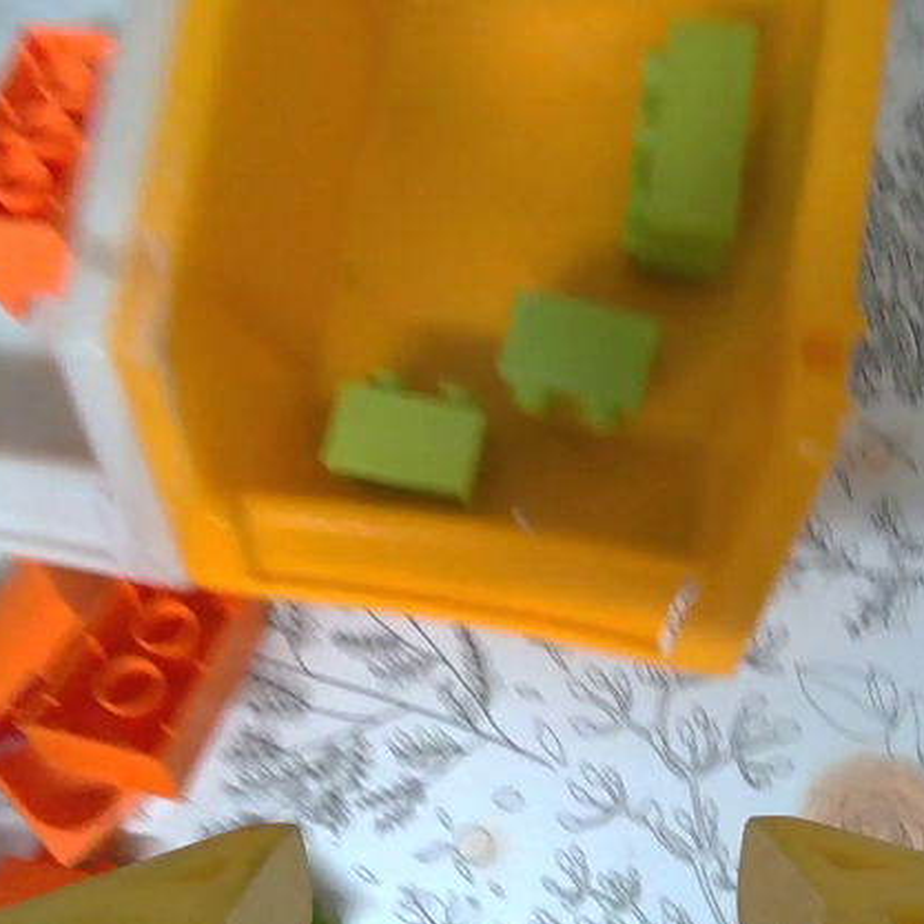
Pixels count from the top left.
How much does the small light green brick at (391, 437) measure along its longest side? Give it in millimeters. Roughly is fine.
33 mm or so.
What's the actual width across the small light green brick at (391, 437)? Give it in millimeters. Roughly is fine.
roughly 20 mm
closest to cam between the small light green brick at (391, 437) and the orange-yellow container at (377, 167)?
The small light green brick is the nearer one.
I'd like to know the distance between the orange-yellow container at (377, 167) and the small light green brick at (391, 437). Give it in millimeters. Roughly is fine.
84 mm or so.
